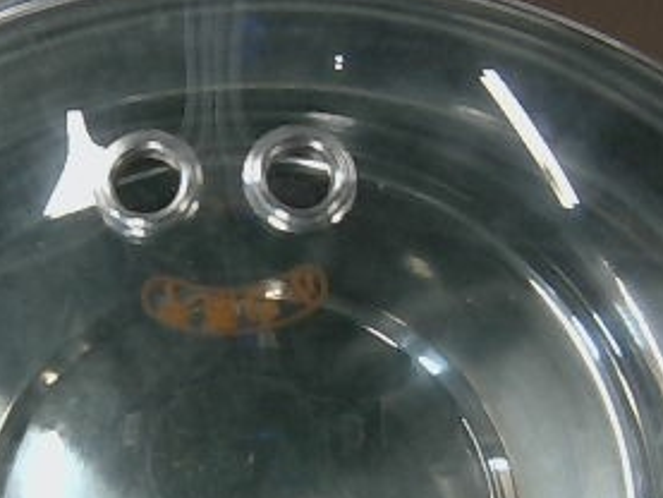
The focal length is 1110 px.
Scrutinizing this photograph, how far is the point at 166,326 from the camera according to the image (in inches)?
9.25

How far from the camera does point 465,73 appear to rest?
181 mm

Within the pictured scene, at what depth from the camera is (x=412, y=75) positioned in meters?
0.183

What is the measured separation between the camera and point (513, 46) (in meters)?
0.177

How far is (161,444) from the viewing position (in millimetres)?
222

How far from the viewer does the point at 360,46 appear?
0.590 ft

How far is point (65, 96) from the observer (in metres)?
0.180

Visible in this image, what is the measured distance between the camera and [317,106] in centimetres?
18.9

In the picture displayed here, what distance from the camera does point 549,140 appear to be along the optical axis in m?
0.187

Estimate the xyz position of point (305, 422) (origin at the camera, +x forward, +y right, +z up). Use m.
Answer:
(0.225, -0.005, -0.035)

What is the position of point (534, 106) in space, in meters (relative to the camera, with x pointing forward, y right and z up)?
(0.183, 0.032, 0.022)

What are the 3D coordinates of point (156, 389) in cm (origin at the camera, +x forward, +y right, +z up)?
(23.1, -3.7, -3.0)
